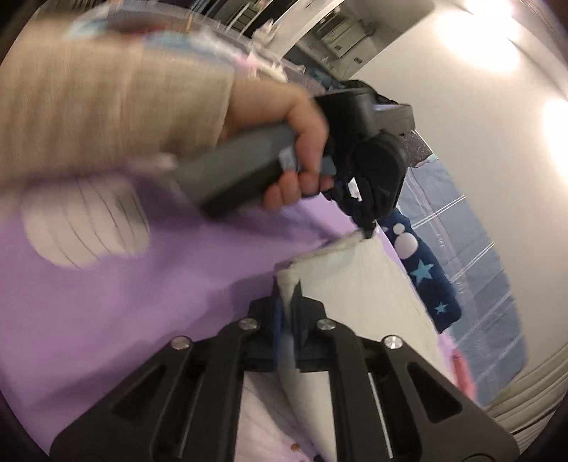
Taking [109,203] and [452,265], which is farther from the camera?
[452,265]

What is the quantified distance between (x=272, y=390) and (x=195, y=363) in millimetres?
57

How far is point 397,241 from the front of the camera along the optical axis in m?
0.464

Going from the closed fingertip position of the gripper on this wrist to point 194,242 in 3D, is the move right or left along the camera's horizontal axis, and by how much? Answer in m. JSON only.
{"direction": "left", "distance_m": 0.056}

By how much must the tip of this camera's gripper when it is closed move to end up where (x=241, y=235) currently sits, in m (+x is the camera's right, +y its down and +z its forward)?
(-0.033, -0.030, 0.030)

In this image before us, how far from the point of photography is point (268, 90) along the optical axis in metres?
0.109

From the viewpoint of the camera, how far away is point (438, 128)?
1059mm

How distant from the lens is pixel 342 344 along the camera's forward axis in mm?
67

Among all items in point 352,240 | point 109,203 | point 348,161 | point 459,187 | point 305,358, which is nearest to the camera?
point 305,358

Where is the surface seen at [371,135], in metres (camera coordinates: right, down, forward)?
(0.057, -0.058, 0.125)

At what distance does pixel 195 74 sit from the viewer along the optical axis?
0.286ft

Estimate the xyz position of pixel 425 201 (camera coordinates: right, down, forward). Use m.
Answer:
(0.662, -0.116, 0.870)

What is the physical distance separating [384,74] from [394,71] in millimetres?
97

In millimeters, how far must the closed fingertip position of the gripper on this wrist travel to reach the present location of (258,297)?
19

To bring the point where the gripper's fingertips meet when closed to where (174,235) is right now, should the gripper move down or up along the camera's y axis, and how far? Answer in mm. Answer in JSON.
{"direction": "up", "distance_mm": 31}

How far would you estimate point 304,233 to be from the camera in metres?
0.214

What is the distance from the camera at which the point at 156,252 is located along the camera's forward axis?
0.345ft

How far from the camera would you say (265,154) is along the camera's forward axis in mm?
117

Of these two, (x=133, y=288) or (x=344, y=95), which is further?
(x=344, y=95)

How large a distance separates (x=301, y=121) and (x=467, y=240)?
111.8 centimetres

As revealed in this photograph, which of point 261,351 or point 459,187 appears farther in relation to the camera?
point 459,187

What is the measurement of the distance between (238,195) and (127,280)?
7.4 cm

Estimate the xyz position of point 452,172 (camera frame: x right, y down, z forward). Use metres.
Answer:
(1.015, -0.325, 1.001)

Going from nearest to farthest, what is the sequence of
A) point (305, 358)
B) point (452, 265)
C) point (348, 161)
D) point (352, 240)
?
point (305, 358) → point (348, 161) → point (352, 240) → point (452, 265)

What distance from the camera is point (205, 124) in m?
0.103

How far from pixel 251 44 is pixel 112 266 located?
81.5 centimetres

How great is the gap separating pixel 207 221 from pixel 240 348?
0.326 feet
